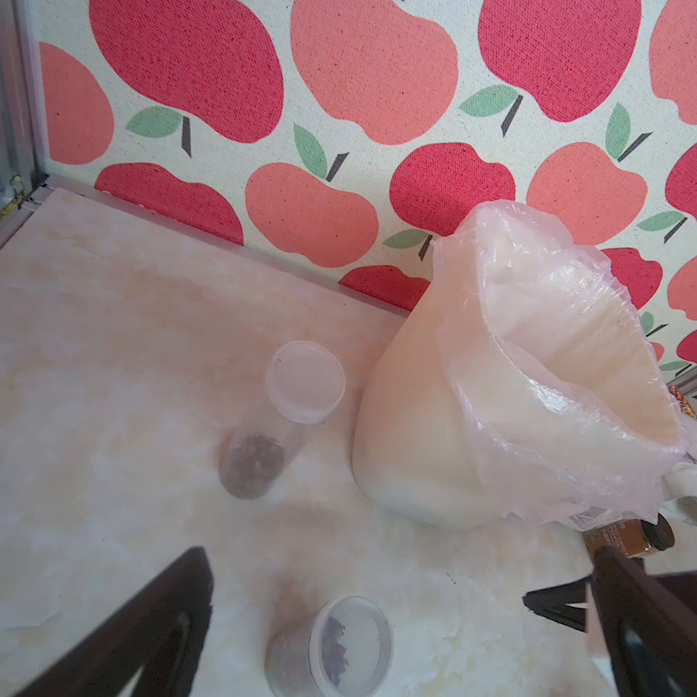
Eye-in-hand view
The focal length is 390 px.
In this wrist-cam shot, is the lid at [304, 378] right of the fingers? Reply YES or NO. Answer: NO
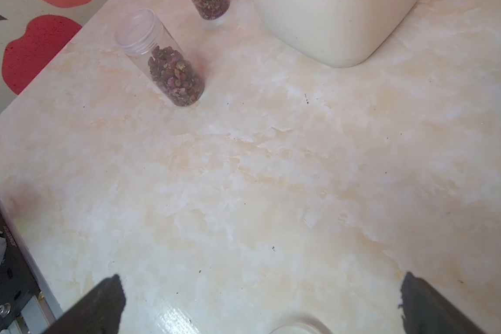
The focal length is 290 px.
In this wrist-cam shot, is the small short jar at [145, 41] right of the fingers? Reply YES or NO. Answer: NO
